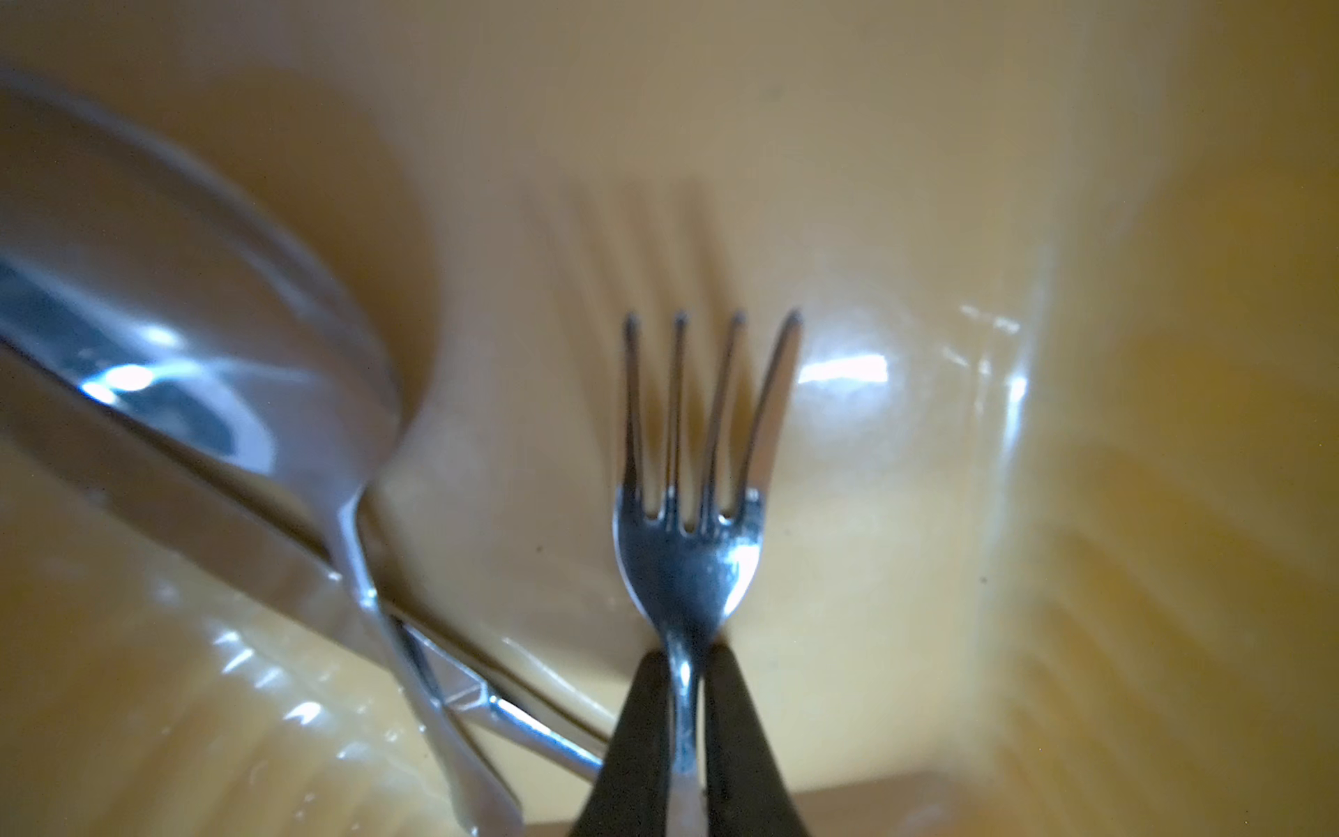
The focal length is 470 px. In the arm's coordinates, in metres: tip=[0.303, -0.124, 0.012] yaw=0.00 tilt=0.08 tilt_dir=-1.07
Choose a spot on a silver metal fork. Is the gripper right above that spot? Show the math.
Silver metal fork: at (688, 551)
Going straight down, the gripper lands at: (672, 683)
Offset right in the picture ≈ 0.002 m
Offset up in the picture ≈ 0.038 m
Picture right, in the arm's axes = (cos(yaw), sin(yaw)) = (cos(0.00), sin(0.00)) = (1.000, 0.000)
Picture up, in the arm's axes = (-sin(yaw), cos(yaw)) = (0.000, 1.000)
Move = offset right · picture right + offset up · picture up = 0.002 · (1.000, 0.000) + 0.038 · (0.000, 1.000) = (0.002, 0.038) m
New position = tip + move = (0.303, -0.124) + (0.002, 0.038) = (0.305, -0.086) m
Length of the move = √(0.002² + 0.038²) = 0.038 m
Lined up (within 0.02 m)? 0.038 ≥ 0.02, so no
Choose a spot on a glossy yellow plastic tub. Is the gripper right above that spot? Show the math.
Glossy yellow plastic tub: at (844, 370)
Going straight down, the gripper lands at: (672, 683)
Offset right in the picture ≈ 0.021 m
Offset up in the picture ≈ 0.066 m
Picture right, in the arm's axes = (cos(yaw), sin(yaw)) = (cos(0.00), sin(0.00)) = (1.000, 0.000)
Picture up, in the arm's axes = (-sin(yaw), cos(yaw)) = (0.000, 1.000)
Move = offset right · picture right + offset up · picture up = 0.021 · (1.000, 0.000) + 0.066 · (0.000, 1.000) = (0.021, 0.066) m
New position = tip + move = (0.303, -0.124) + (0.021, 0.066) = (0.324, -0.058) m
Length of the move = √(0.021² + 0.066²) = 0.069 m
Lined up (within 0.02 m)? 0.069 ≥ 0.02, so no
